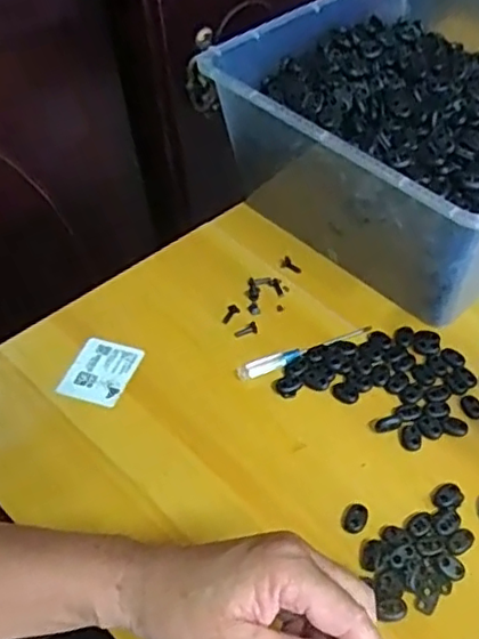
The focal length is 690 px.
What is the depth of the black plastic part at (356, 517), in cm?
48.1
